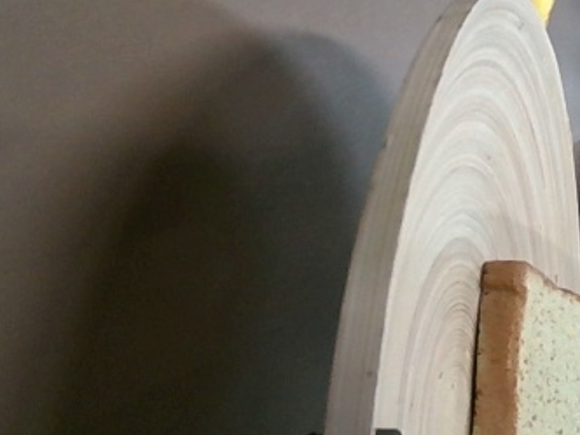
direct distance the point at 350,193–the point at 388,299 (inches):
6.9
depth to the point at 355,217 (inches):
11.7
the point at 350,193 depth from viewpoint (inches):
11.5
the point at 341,336 depth (from camera) (inches):
4.7
which farther the point at 294,158 or the point at 388,299:
point at 294,158
camera range to the point at 352,421 (inches):
4.4
line length the point at 355,217 to the point at 182,308 (inches):
4.7
